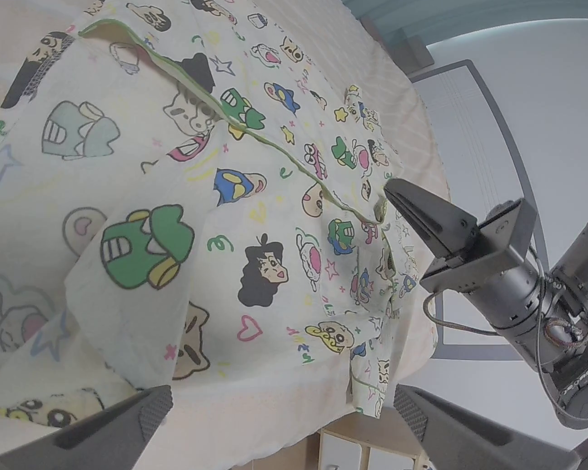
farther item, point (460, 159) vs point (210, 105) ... point (460, 159)
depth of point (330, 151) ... 13 in
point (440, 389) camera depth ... 28 in
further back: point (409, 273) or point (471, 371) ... point (471, 371)
